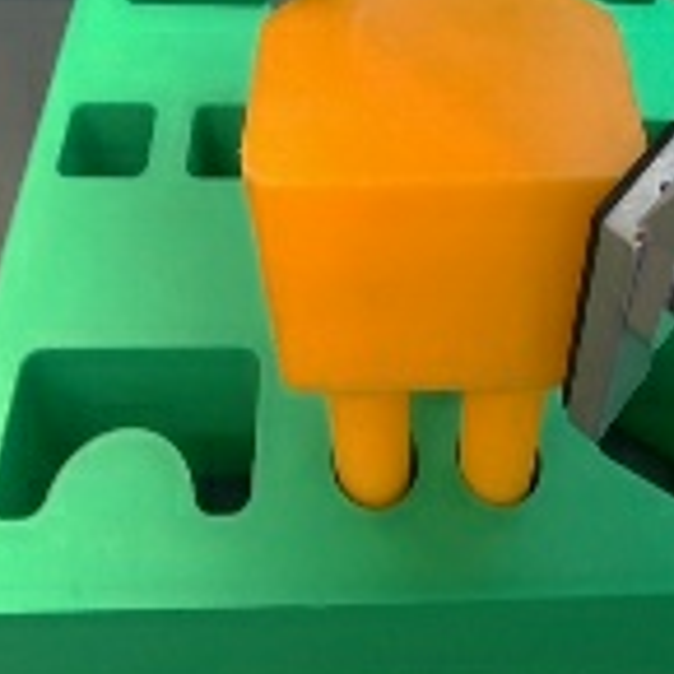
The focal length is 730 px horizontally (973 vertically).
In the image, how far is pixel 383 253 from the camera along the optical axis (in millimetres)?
116

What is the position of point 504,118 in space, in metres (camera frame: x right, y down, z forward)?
(0.026, -0.026, 0.113)

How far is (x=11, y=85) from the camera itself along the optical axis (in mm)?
333

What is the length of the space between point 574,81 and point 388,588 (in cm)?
9.2

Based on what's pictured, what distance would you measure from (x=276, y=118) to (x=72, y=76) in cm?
16.2

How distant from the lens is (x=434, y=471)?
0.178 m

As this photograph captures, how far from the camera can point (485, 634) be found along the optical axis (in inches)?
6.86

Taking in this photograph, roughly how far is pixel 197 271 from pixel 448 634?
10.2cm

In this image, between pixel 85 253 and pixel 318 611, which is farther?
pixel 85 253

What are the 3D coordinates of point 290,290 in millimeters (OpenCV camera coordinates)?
(-7, -6, 123)

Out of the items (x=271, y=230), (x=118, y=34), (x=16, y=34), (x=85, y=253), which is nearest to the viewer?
(x=271, y=230)

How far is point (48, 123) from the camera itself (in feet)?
0.798

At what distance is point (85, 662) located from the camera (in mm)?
181

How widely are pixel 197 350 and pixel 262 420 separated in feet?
0.083

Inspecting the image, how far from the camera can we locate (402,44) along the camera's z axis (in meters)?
0.125

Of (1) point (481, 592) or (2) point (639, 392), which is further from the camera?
(2) point (639, 392)

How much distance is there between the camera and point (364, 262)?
0.118 m

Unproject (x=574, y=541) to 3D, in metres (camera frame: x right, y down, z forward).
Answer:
(0.057, 0.037, 0.167)

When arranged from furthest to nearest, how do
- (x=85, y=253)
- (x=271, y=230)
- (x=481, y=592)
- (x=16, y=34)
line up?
(x=16, y=34) > (x=85, y=253) > (x=481, y=592) > (x=271, y=230)

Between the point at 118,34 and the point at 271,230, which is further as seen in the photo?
the point at 118,34

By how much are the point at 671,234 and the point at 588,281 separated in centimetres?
1.5

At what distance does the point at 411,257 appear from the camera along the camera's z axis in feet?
0.381
